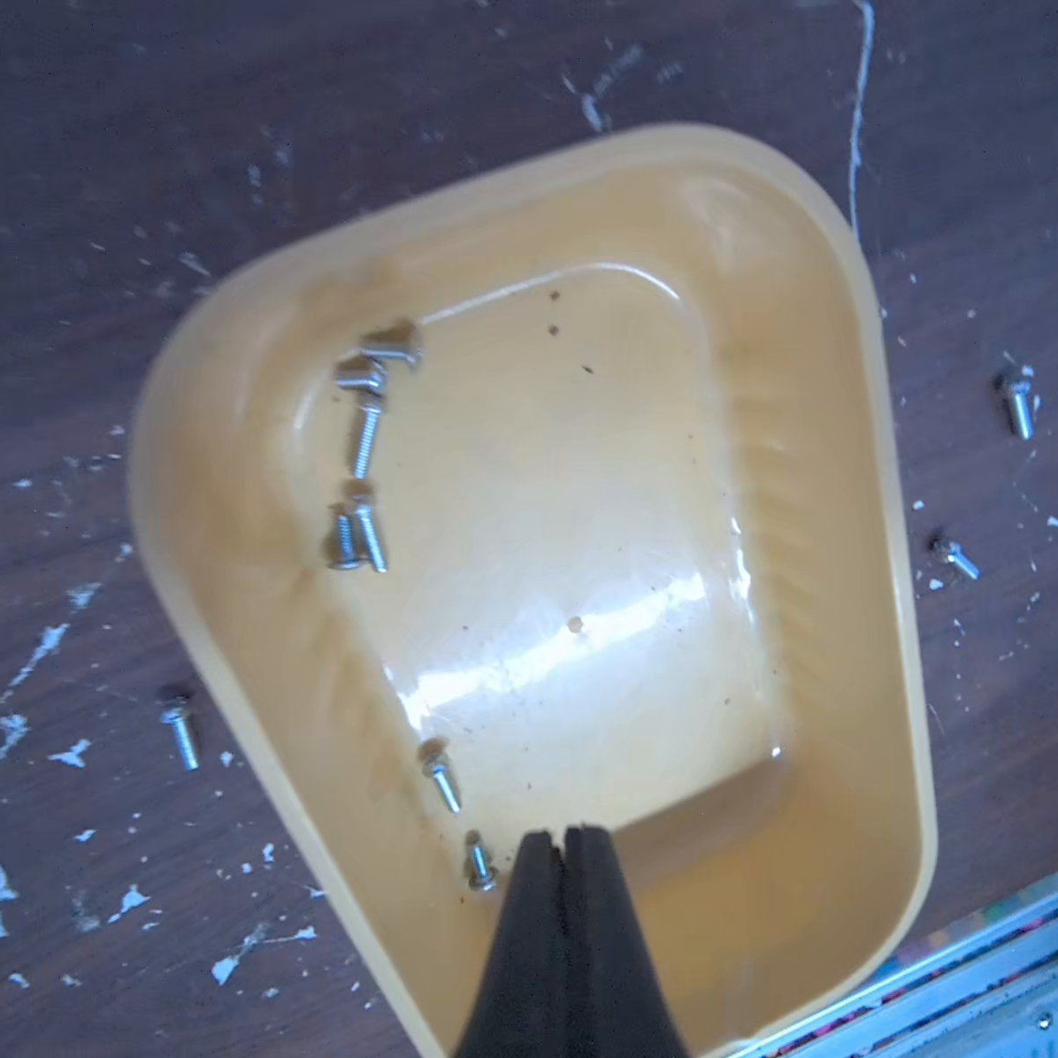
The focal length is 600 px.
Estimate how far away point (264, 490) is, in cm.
17.2
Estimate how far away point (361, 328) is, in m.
0.171
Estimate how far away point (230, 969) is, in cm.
22.3
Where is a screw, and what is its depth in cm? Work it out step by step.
Position in the image: (174, 716)
Edge pixels: (171, 702), (186, 769)
Apparent span = sqrt((186 - 171)^2 + (769 - 702)^2) = 69 px
True span ≈ 2.2 cm
Distance from the camera = focal length * true span / apparent span = 600 * 2.2 / 69 = 19.1 cm
